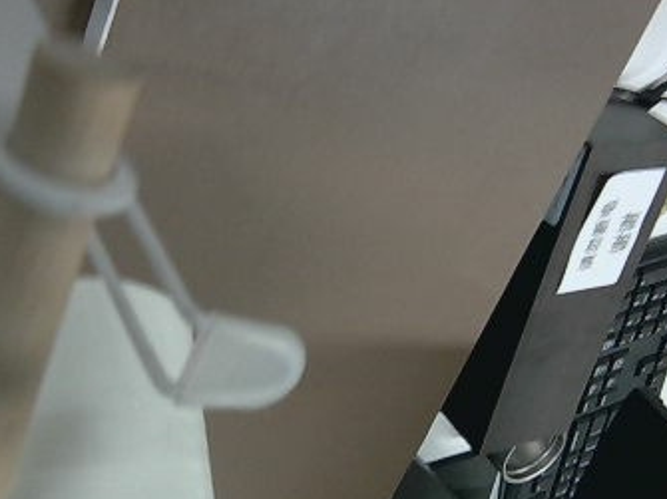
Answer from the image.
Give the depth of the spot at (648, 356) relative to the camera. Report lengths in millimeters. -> The camera sees the spot at (648, 356) at a depth of 740 mm.
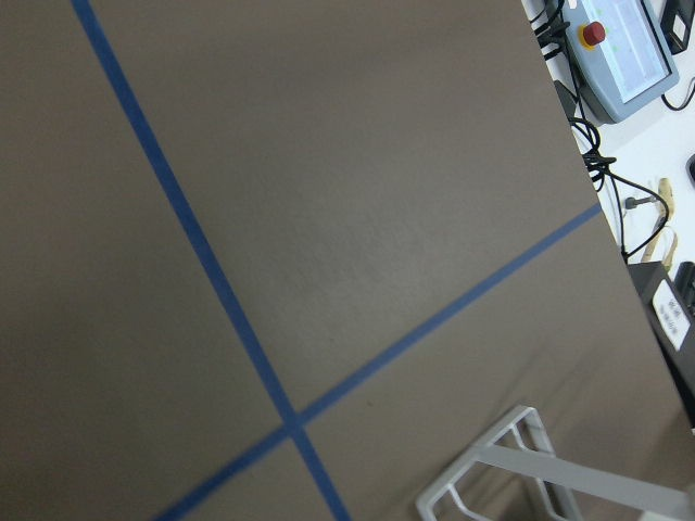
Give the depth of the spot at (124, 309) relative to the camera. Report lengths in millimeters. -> The camera sees the spot at (124, 309) at a depth of 289 mm.
